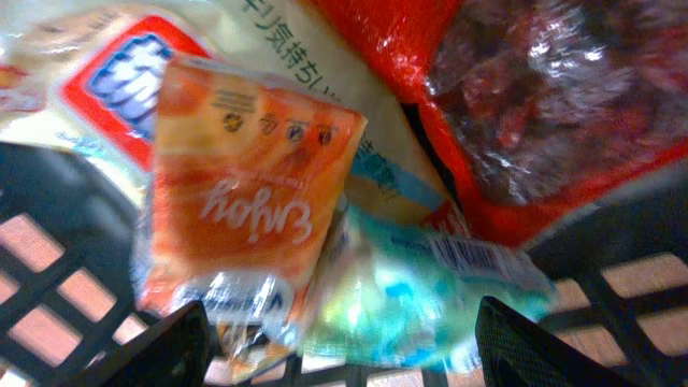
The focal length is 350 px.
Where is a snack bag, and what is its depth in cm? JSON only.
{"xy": [256, 143], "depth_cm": 8.5}
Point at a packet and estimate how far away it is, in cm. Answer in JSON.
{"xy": [404, 280], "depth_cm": 9.9}
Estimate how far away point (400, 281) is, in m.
0.10
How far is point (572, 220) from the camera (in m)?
0.16
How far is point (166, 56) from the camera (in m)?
0.09
